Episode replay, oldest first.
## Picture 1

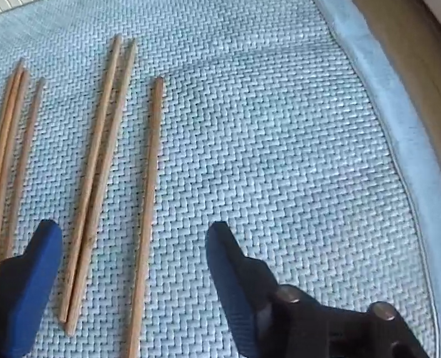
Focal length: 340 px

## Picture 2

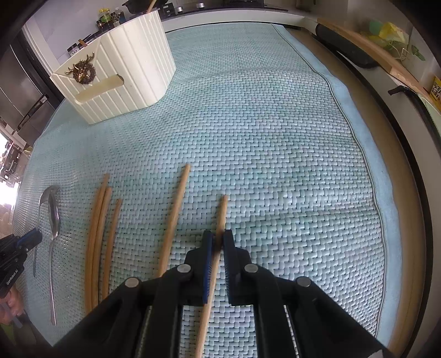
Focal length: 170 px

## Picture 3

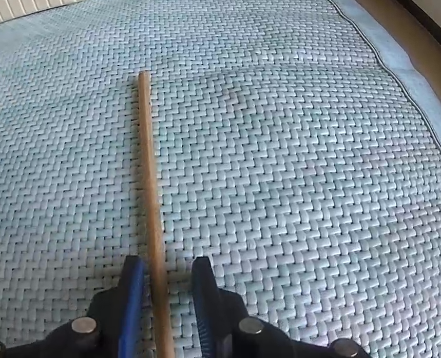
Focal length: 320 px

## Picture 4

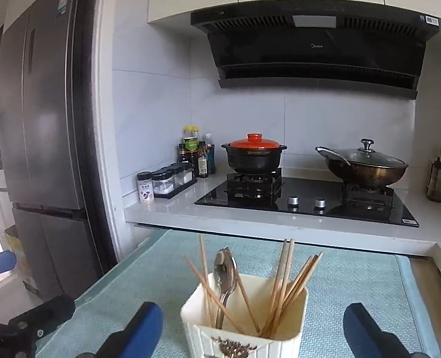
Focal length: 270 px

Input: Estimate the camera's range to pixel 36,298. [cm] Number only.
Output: 158.0
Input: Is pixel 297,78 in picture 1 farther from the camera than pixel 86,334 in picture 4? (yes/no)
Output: no
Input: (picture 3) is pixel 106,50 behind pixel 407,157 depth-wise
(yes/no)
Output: yes
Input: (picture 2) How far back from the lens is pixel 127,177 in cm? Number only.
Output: 15.8
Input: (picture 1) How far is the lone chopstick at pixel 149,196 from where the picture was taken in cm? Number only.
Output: 21.7
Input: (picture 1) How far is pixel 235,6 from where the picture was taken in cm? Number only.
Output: 28.6
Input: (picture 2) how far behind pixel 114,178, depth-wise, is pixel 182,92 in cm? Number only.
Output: 4.4
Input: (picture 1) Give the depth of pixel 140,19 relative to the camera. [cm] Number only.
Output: 28.5
